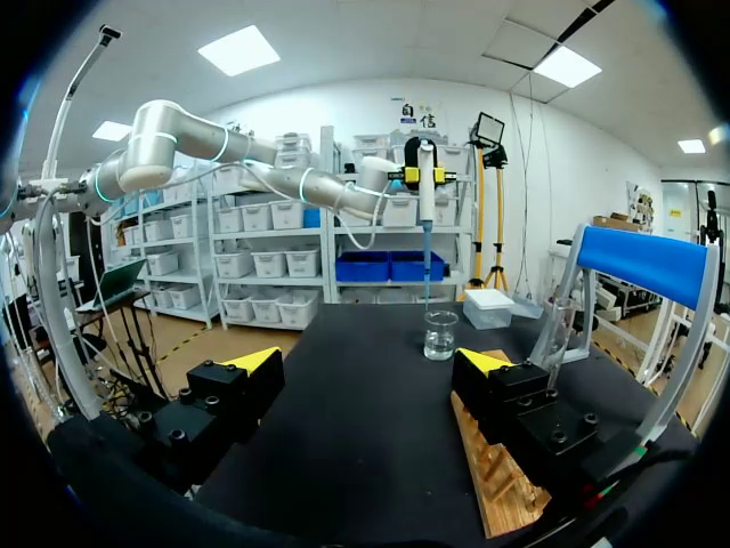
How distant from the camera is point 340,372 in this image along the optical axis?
0.40 m

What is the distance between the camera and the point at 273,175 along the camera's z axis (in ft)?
2.03

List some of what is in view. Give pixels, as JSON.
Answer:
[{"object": "beaker", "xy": [441, 333]}]

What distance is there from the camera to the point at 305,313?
1.96 m

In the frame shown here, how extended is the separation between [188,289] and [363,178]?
274.1 centimetres

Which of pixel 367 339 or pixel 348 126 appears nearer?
pixel 367 339

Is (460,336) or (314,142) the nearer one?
(460,336)

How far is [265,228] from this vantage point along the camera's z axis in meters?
1.88

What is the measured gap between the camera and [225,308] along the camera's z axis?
208.0cm

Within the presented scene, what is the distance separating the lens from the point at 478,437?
210 mm

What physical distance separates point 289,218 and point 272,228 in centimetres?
23.2

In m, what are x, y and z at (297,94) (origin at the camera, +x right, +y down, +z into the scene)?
(-0.824, -1.967, 2.109)

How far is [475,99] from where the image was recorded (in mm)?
2010

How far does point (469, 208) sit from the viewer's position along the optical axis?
2126 millimetres

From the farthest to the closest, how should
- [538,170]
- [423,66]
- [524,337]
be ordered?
[538,170], [423,66], [524,337]

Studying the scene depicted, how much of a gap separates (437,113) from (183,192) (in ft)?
9.13

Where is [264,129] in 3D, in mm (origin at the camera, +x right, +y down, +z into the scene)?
(-1198, -1568, 2203)

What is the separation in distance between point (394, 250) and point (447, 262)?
565 mm
